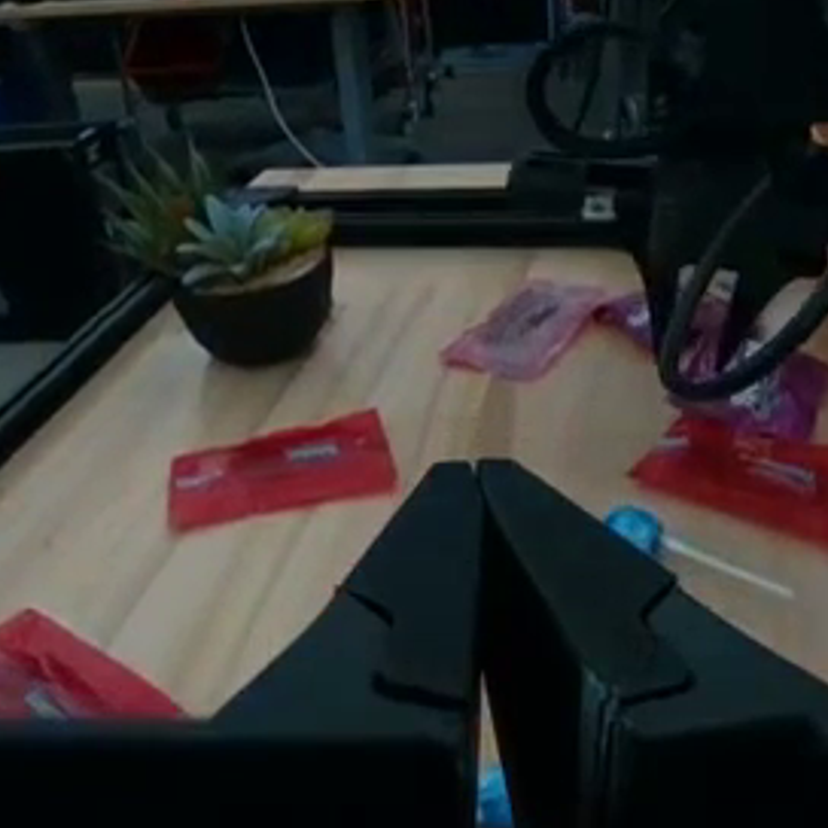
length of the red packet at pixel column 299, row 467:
11cm
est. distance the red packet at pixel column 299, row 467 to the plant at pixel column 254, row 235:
14cm
